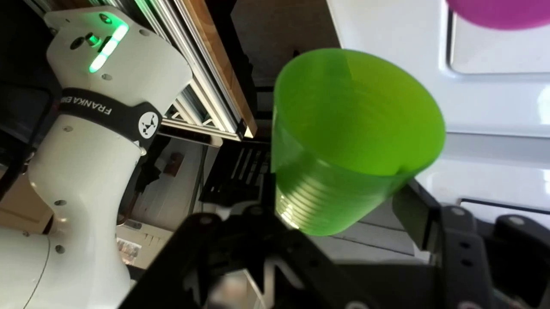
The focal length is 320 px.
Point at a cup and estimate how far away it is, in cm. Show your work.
Pixel: (356, 116)
Edges: (354, 223), (362, 51)
Size in pixels = sqrt((362 - 354)**2 + (223 - 51)**2) = 172 px
Physical size ~ 8.4 cm
Distance from the camera = focal length * physical size / size in pixels = 320 * 8.4 / 172 = 15.6 cm
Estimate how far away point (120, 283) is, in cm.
40.4
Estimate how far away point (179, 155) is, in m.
1.94
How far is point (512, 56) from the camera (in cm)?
24.0
